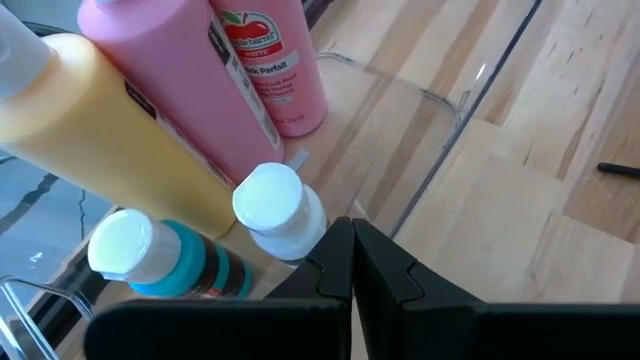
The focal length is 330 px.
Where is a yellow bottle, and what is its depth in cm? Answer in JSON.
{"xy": [81, 128], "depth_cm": 11.3}
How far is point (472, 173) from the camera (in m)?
0.21
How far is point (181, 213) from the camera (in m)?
0.18
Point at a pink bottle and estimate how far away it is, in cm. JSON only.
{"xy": [161, 38], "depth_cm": 11.9}
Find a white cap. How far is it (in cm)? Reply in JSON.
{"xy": [134, 243], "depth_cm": 12.1}
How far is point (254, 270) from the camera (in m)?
0.21
